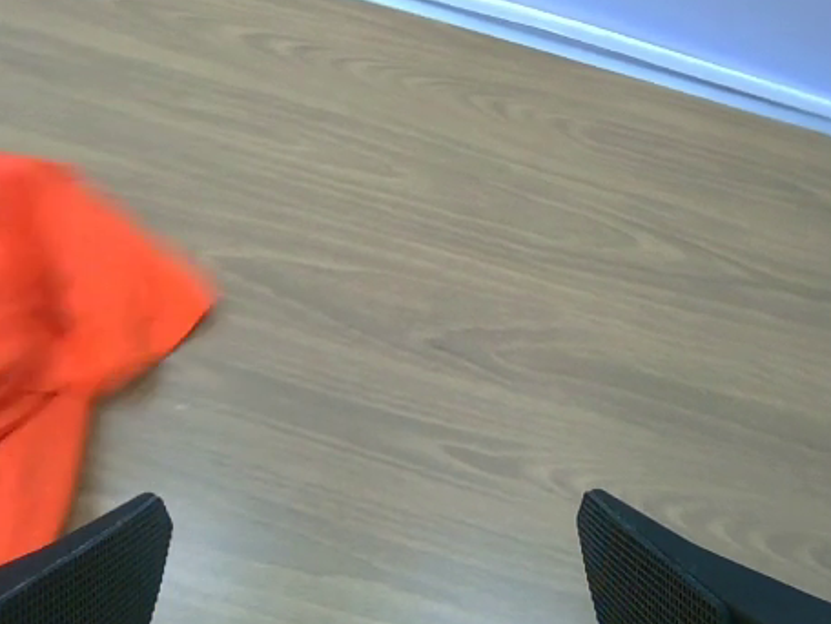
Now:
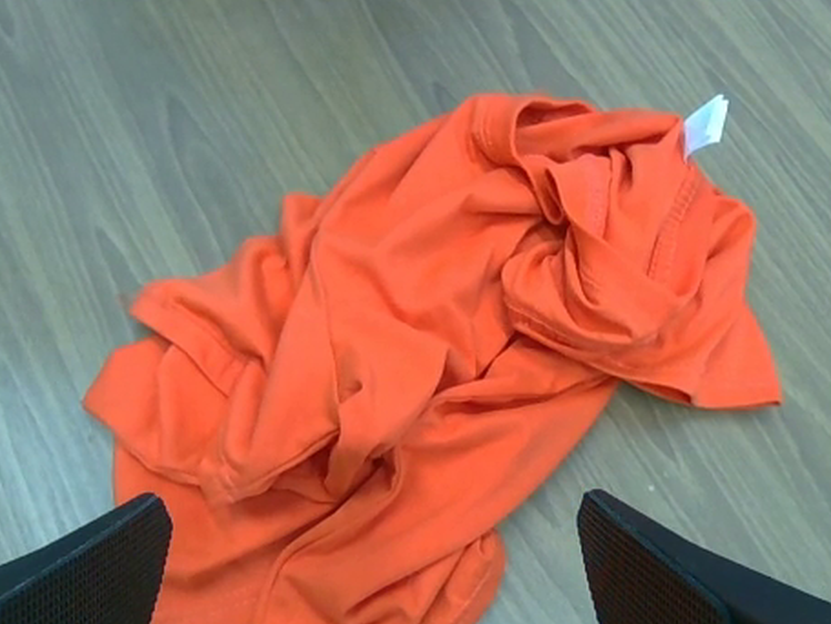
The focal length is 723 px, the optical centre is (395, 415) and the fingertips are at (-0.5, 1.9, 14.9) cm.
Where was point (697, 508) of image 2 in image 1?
[228, 393]
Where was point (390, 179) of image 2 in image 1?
out of view
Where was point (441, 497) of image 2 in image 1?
out of view
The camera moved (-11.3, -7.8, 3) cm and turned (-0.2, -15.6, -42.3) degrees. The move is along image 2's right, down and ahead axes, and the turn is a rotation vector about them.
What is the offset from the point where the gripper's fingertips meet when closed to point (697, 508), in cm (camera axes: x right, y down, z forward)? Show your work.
Same point in image 1: (228, 393)
Lens distortion: small
Corrected for the turn = (228, 393) rotated by (0.2, 15.6, 42.3) degrees = (468, 355)
Shift in x = 468 - 697 = -229 px
Pixels from centre = 468 - 395 = 73 px
Depth = (focal length * move right - pixels from centre * move ahead) / shift = (723 * (-11.3) - 73 * 3) / (-229) = (-8169.9 - 219) / (-229) = -8388.9 / (-229) = 36.6 cm
Right of the camera = (x - centre x) * depth / focal length = (697 - 395) * 36.6 / 723 = 15.3 cm
Down from the camera = (y - centre y) * depth / focal length = (508 - 415) * 36.6 / 723 = 4.7 cm
Offset = (right, down, depth) - fingertips = (15.3, 4.7, 36.6) - (-0.5, 1.9, 14.9) = (15.8, 2.8, 21.7) cm
Between the fingers? no
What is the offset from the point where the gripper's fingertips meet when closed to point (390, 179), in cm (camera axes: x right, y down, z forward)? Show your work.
Same point in image 1: out of view, so can't triangulate
Depth ~ 37.0 cm
Right of the camera = (x - centre x) * depth / focal length = (390 - 395) * 37.0 / 723 = -0.3 cm
Down from the camera = (y - centre y) * depth / focal length = (179 - 415) * 37.0 / 723 = -12.1 cm
Offset = (right, down, depth) - fingertips = (-0.3, -12.1, 37.0) - (-0.5, 1.9, 14.9) = (0.2, -14.0, 22.1) cm
Between the fingers? no
